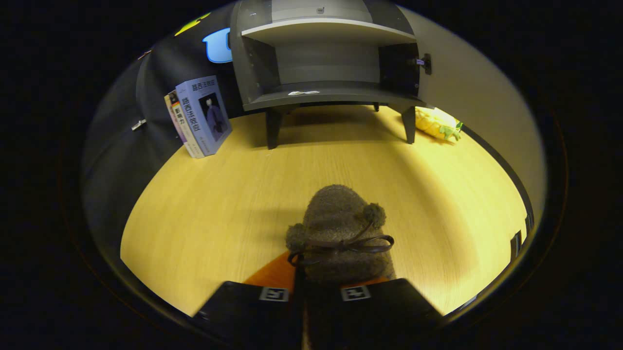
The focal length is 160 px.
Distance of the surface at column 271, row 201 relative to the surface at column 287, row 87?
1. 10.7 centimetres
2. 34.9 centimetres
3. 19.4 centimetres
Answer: 2
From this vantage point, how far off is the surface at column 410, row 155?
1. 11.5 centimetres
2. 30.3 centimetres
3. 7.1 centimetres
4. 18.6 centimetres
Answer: 2
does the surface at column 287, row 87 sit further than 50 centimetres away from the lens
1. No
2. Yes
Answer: 1
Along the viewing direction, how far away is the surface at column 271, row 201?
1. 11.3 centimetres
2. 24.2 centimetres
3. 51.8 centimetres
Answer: 2
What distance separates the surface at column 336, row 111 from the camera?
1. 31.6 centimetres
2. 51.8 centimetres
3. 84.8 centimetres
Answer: 2
